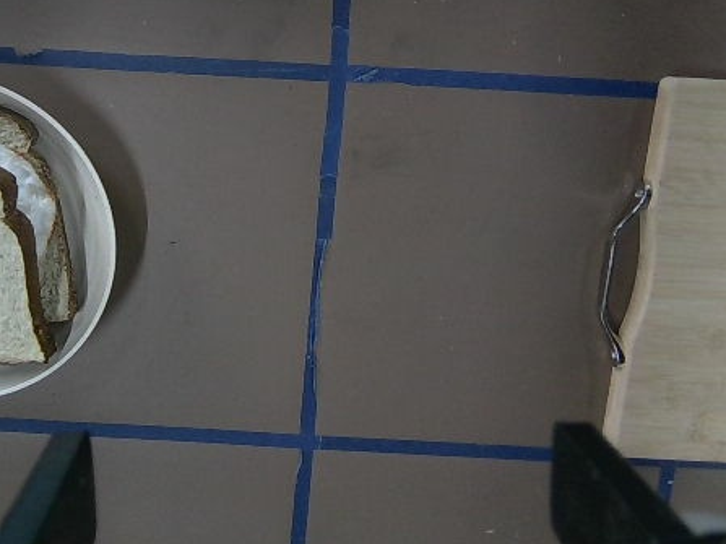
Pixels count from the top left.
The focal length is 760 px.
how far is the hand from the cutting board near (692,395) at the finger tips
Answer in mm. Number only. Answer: 404
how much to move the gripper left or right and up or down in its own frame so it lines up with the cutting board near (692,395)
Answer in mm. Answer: right 253 / down 113
